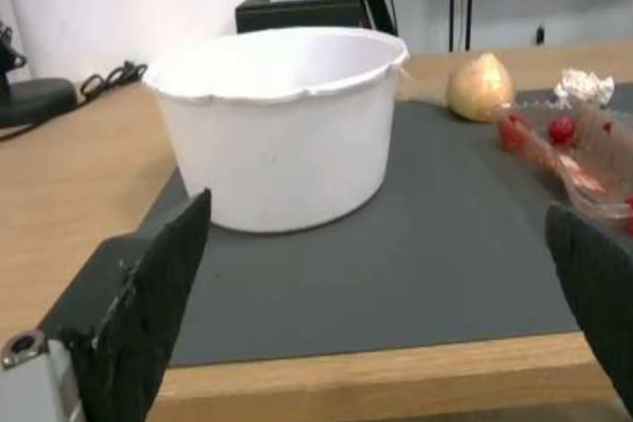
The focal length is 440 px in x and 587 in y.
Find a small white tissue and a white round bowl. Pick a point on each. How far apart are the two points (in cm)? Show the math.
Small white tissue: pixel (601, 89), depth ~ 51.9 cm
White round bowl: pixel (279, 114), depth ~ 29.5 cm
Difference across the image ~ 35.6 cm
Depth difference = 51.9 - 29.5 = 22.4 cm
Straight-line distance = sqrt(difference across the image**2 + depth difference**2) = sqrt(35.6**2 + 22.4**2) = 42.1 cm
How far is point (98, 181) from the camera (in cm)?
45.6
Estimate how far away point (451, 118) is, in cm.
52.4
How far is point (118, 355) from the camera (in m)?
0.081
